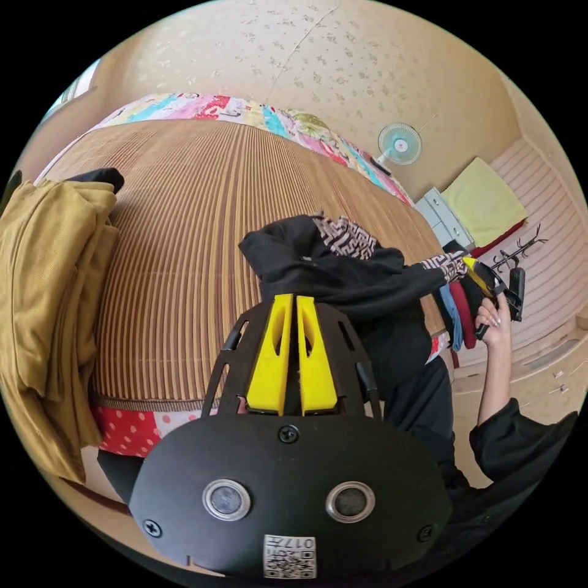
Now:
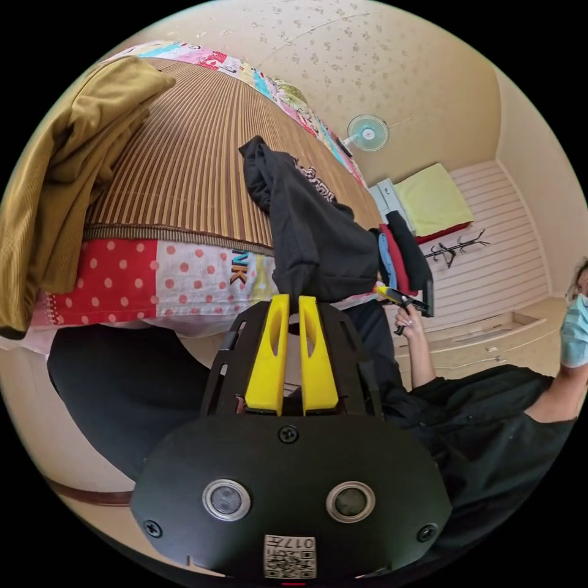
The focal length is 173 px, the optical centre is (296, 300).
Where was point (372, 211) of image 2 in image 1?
[426, 234]
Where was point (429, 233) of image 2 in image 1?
[489, 241]
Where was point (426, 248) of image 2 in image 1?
[488, 259]
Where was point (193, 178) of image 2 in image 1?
[173, 318]
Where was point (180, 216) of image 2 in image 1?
[165, 380]
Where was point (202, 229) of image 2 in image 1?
[191, 391]
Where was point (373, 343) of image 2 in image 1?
[428, 418]
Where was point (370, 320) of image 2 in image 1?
[429, 388]
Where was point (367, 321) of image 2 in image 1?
[425, 389]
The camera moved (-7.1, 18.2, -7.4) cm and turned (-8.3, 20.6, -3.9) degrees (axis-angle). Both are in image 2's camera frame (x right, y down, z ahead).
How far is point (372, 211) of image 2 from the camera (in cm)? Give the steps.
In image 1: (426, 234)
Lens distortion: too large to triangulate
Depth ~ 137.7 cm
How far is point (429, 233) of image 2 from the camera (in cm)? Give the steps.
In image 1: (489, 241)
Lens distortion: too large to triangulate
Depth ~ 225.1 cm
